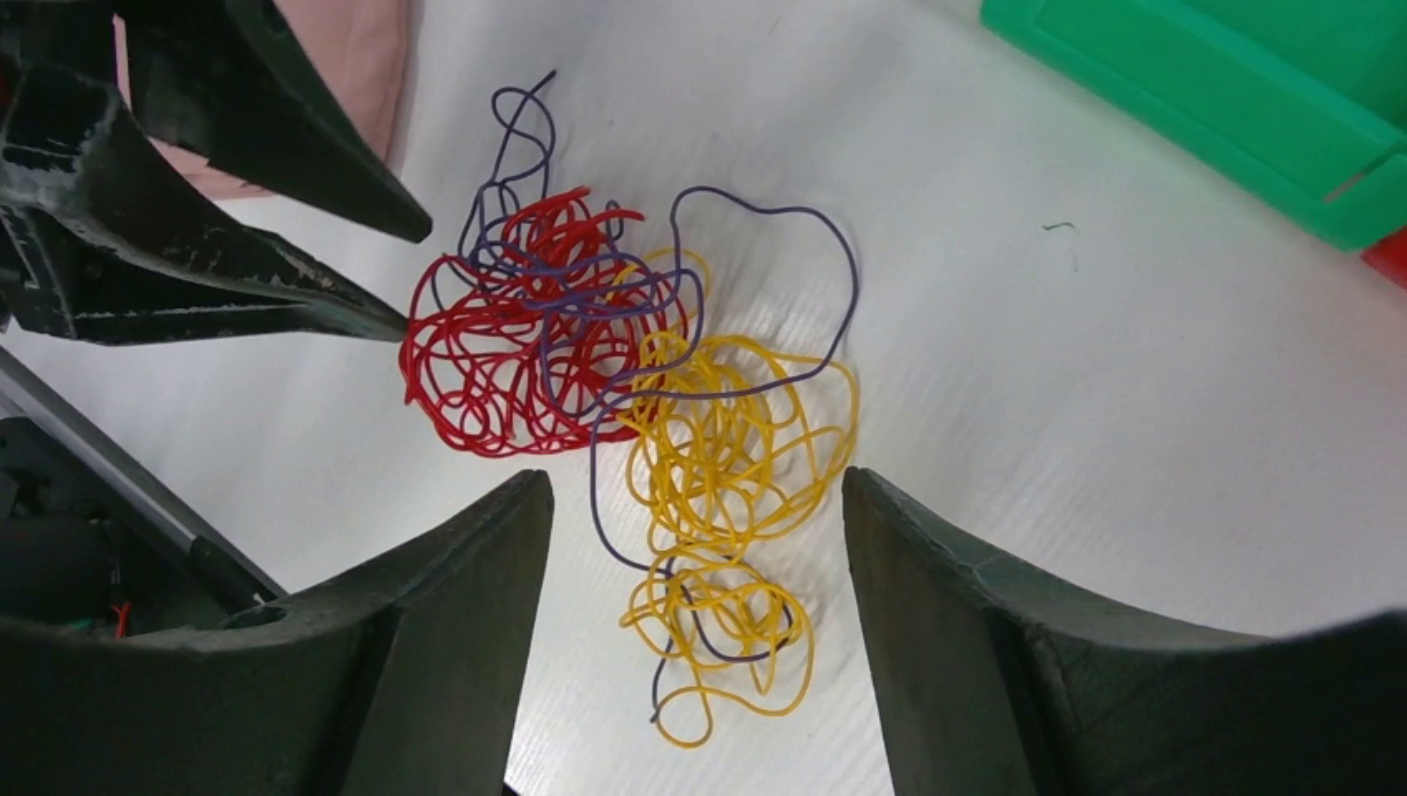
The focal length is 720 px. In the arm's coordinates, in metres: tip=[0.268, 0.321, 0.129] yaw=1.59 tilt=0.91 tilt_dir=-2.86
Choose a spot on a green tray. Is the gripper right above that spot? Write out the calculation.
Green tray: pixel (1263, 78)
Going straight down, the gripper lands at: (799, 439)
Gap right in the image ≈ 0.124 m
Gap up in the image ≈ 0.096 m
Image right, in the arm's axes = (cos(yaw), sin(yaw)) = (cos(1.59), sin(1.59)) = (-0.019, 1.000)
Image up, in the arm's axes = (-sin(yaw), cos(yaw)) = (-1.000, -0.019)
Move = gap right × image right + gap up × image up = 0.124 × (-0.019, 1.000) + 0.096 × (-1.000, -0.019) = (-0.098, 0.122) m
Target = tip + move = (0.268, 0.321) + (-0.098, 0.122) = (0.170, 0.443) m
Distance to move = √((-0.098)² + 0.122²) = 0.156 m
Lined up (within 0.02 m)? 0.156 ≥ 0.02, so no
